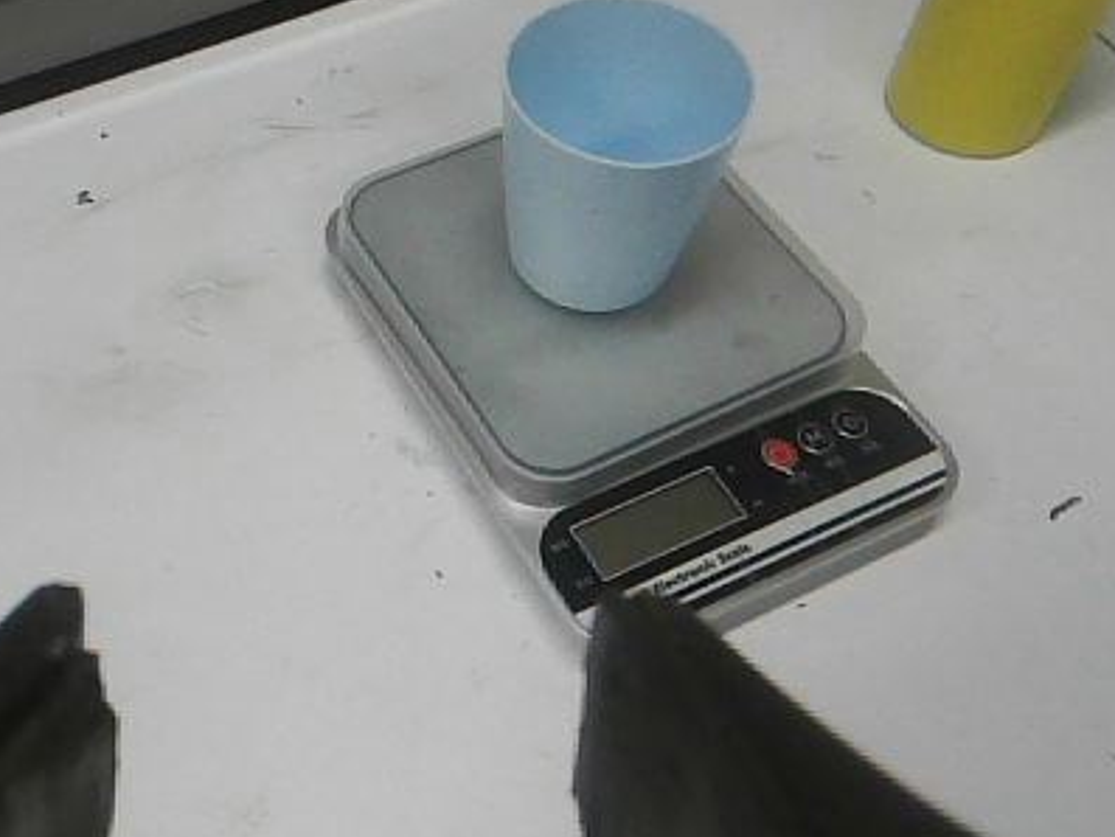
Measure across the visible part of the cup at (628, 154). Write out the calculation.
Real size ~ 6.6 cm
Opposite edges: (504, 154), (728, 154)
Size in pixels = 728 - 504 = 224 px
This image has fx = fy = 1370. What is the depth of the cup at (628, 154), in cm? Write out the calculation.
Distance from the camera = focal length * real size / size in pixels = 1370 * 6.6 / 224 = 40.4 cm
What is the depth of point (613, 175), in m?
0.39
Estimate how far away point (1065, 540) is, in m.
0.46
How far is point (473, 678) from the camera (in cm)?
42.4
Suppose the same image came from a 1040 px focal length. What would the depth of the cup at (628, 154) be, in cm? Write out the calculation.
Distance from the camera = focal length * real size / size in pixels = 1040 * 6.6 / 224 = 30.6 cm
